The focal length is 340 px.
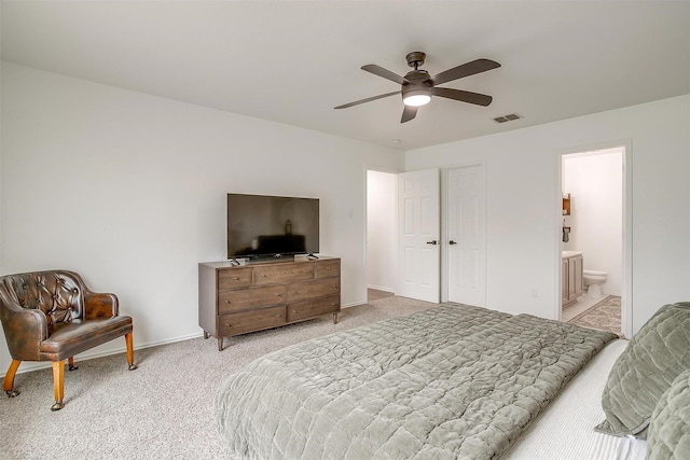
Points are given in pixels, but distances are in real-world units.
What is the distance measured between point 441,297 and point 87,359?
181 inches

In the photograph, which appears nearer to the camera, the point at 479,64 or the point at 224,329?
the point at 479,64

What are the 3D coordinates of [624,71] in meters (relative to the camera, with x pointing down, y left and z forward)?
(-1.35, -2.38, 2.86)

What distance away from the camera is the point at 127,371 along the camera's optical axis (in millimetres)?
2867

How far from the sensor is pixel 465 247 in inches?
207

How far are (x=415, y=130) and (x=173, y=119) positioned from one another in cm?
303

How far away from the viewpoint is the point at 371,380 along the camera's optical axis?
138 cm

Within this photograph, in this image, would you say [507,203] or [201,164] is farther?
[507,203]

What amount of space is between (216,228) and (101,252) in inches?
43.5

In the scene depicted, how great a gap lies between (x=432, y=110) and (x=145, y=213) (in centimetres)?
330

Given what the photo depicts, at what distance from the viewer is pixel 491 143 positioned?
489 centimetres

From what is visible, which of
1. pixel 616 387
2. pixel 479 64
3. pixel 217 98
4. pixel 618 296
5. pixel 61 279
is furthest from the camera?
pixel 618 296

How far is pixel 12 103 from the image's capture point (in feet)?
9.21

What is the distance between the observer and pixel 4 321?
2410mm

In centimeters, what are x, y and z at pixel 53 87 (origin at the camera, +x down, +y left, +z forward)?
(-126, 258, 297)

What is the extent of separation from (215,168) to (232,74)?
1248mm

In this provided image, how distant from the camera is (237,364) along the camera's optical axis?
3043 millimetres

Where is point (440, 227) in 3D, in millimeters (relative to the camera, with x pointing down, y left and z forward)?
(-35, -1560, 5492)

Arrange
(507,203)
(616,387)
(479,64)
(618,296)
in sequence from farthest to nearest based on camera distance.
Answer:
(618,296) > (507,203) > (479,64) > (616,387)

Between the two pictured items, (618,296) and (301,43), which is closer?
(301,43)

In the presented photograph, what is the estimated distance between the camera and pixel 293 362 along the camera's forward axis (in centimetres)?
157

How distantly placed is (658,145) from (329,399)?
4379mm

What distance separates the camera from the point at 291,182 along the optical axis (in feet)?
14.9
